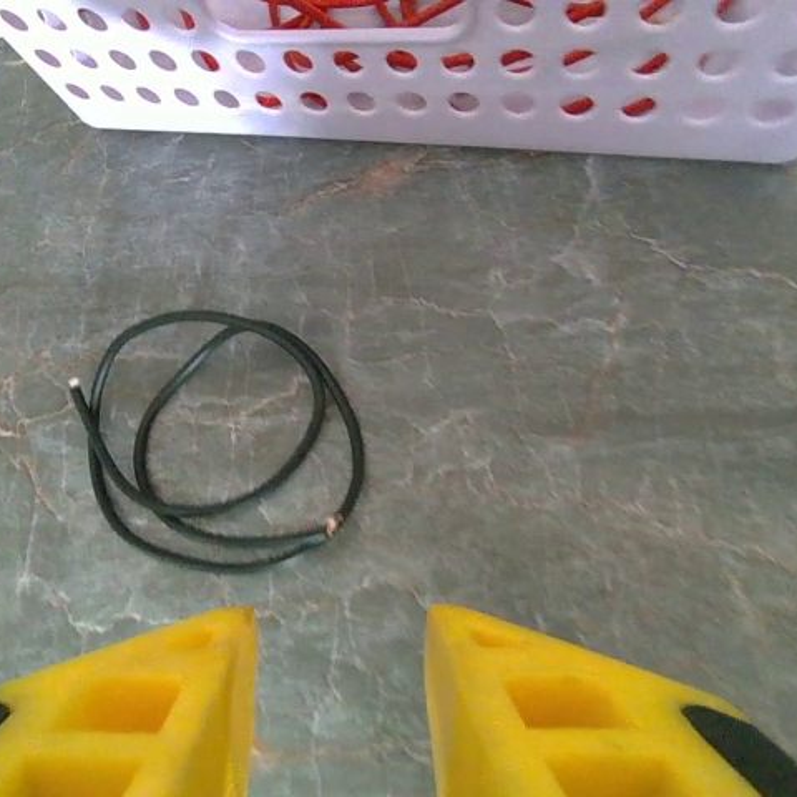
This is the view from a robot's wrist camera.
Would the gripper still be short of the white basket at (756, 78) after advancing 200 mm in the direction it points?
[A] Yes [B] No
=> [B] No
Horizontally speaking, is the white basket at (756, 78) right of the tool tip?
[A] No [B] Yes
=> [B] Yes
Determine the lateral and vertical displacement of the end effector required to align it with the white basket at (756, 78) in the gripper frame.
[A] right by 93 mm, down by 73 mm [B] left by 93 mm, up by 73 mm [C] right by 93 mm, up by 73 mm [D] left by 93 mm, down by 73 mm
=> [C] right by 93 mm, up by 73 mm
